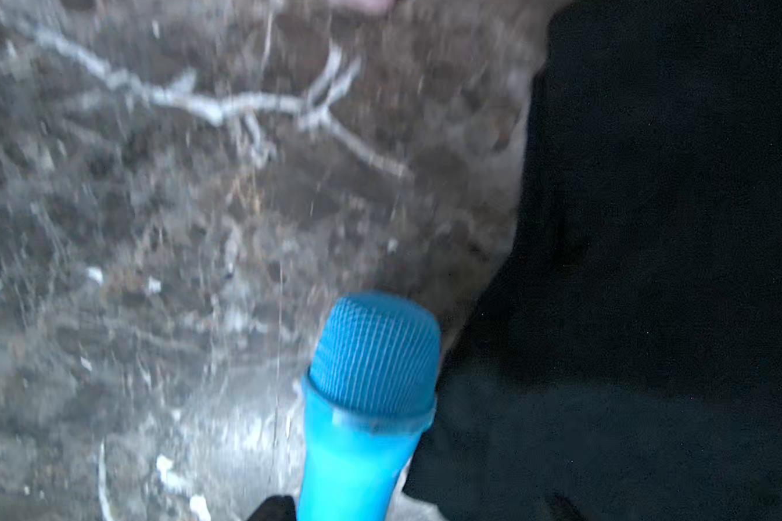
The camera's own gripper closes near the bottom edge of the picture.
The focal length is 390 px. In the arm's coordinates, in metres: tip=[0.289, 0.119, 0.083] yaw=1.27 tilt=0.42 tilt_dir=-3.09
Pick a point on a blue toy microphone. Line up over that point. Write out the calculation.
Blue toy microphone: pixel (370, 383)
Where the gripper would land: (428, 441)
Gap right in the picture ≈ -0.017 m
Gap up in the picture ≈ 0.021 m
Picture right, in the arm's axes = (cos(yaw), sin(yaw)) = (cos(1.27), sin(1.27)) = (0.296, 0.955)
Picture up, in the arm's axes = (-sin(yaw), cos(yaw)) = (-0.955, 0.296)
Move = gap right · picture right + gap up · picture up = -0.017 · (0.296, 0.955) + 0.021 · (-0.955, 0.296) = (-0.025, -0.010) m
Target = tip + move = (0.289, 0.119) + (-0.025, -0.010) = (0.264, 0.109) m
Distance to move = √((-0.025)² + (-0.010)²) = 0.027 m
Lined up before moving (within 0.02 m)? 0.027 ≥ 0.02, so no
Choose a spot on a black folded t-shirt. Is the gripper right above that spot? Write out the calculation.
Black folded t-shirt: pixel (733, 230)
Where the gripper would land: (428, 441)
Gap right in the picture ≈ 0.104 m
Gap up in the picture ≈ 0.067 m
Picture right, in the arm's axes = (cos(yaw), sin(yaw)) = (cos(1.27), sin(1.27)) = (0.296, 0.955)
Picture up, in the arm's axes = (-sin(yaw), cos(yaw)) = (-0.955, 0.296)
Move = gap right · picture right + gap up · picture up = 0.104 · (0.296, 0.955) + 0.067 · (-0.955, 0.296) = (-0.033, 0.119) m
Target = tip + move = (0.289, 0.119) + (-0.033, 0.119) = (0.256, 0.238) m
Distance to move = √((-0.033)² + 0.119²) = 0.123 m
Lined up (within 0.02 m)? 0.123 ≥ 0.02, so no
